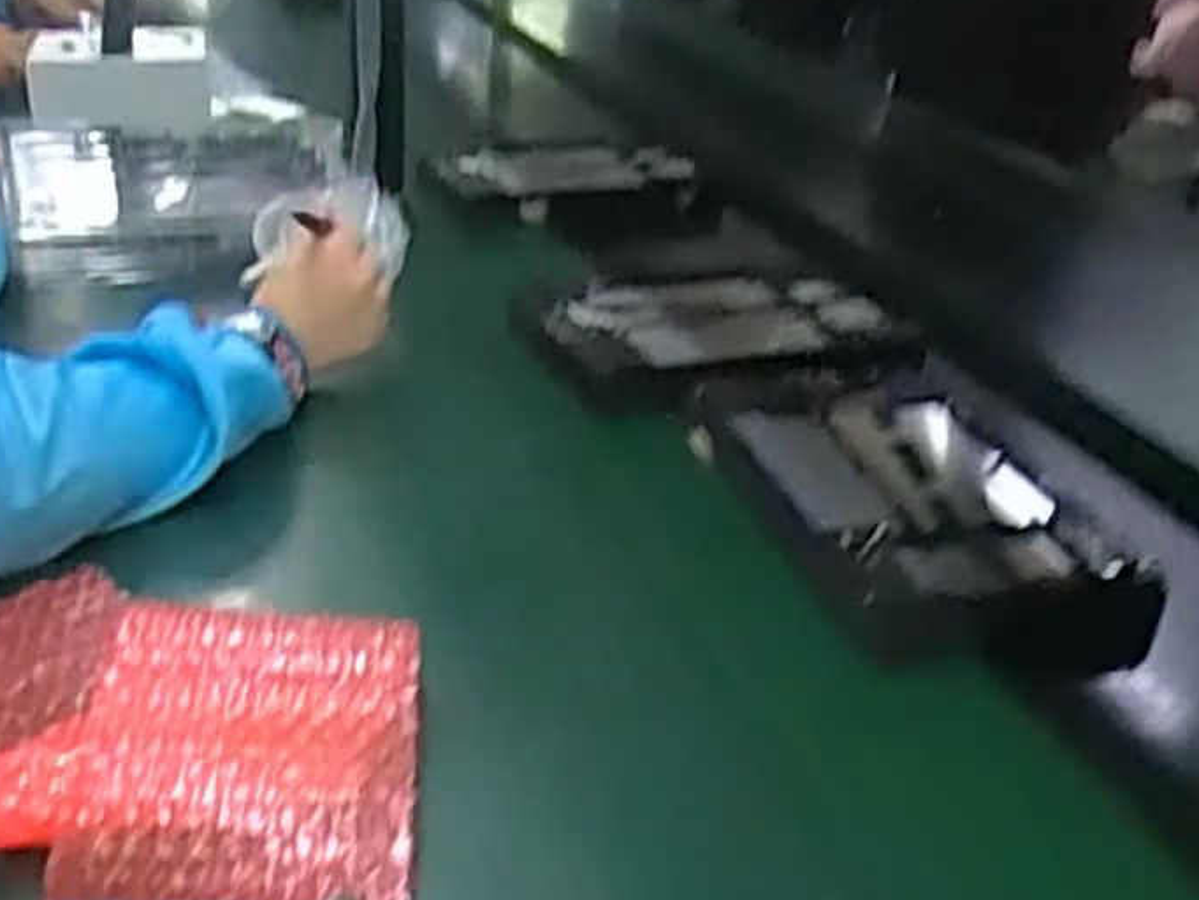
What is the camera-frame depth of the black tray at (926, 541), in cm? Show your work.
Edges: (721, 380), (1091, 676)
Actual size parallel to the image plane ≈ 25.0 cm
Size in pixels = √((1091 - 721)² + (676 - 380)²) = 474 px
Focal length ≈ 1310 px
Distance = focal length × actual size / size in pixels = 1310 × 25.0 / 474 = 69.1 cm
